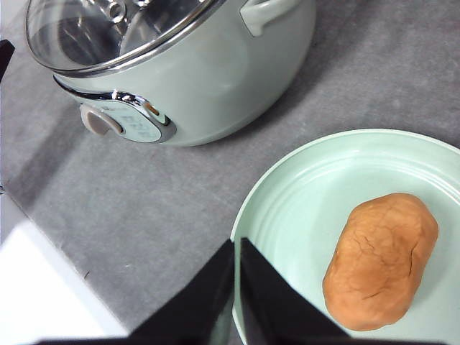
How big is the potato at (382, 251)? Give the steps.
Physical size ≈ 8.7 cm
Edges: (353, 329), (405, 194)
Apparent size = √((405 − 353)² + (329 − 194)²) = 145 px
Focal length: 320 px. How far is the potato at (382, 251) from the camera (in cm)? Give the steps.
Distance = focal length × physical size ÷ apparent size = 320 × 8.7 ÷ 145 = 19.2 cm
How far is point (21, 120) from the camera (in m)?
0.497
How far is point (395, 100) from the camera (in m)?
0.277
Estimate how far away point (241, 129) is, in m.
0.330
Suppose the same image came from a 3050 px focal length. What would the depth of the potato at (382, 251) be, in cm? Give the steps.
Distance = focal length × physical size ÷ apparent size = 3050 × 8.7 ÷ 145 = 183.0 cm
